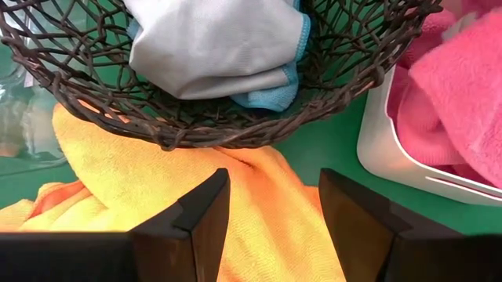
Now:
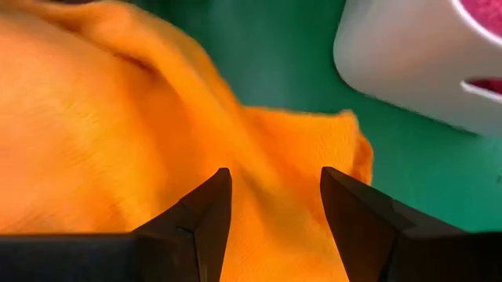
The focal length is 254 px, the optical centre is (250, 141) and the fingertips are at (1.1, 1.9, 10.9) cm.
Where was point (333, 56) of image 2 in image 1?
[357, 152]
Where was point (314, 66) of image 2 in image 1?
[346, 158]
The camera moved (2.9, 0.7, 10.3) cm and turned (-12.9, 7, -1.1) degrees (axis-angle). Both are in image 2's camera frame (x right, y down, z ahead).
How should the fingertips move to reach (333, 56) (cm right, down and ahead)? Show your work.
Same point in image 1: (357, 152)
Lens distortion: small
Without the rotation = (357, 152) rotated by (12.9, -7, 1.1) degrees = (324, 97)
Shift in y = 97 - 56 = 41 px
Pixels from centre = 97 - 141 = -44 px
Depth = (focal length * move down - pixels from centre * move ahead) / shift = (254 * 0.7 - (-44) * 10.3) / 41 = (177.8 - (-453.2)) / 41 = 631 / 41 = 15.4 cm
Right of the camera = (x - centre x) * depth / focal length = (333 - 250) * 15.4 / 254 = 5.0 cm
Down from the camera = (y - centre y) * depth / focal length = (56 - 141) * 15.4 / 254 = -5.2 cm
Offset = (right, down, depth) - fingertips = (5.0, -5.2, 15.4) - (1.1, 1.9, 10.9) = (3.9, -7.1, 4.5) cm
Between the fingers? no
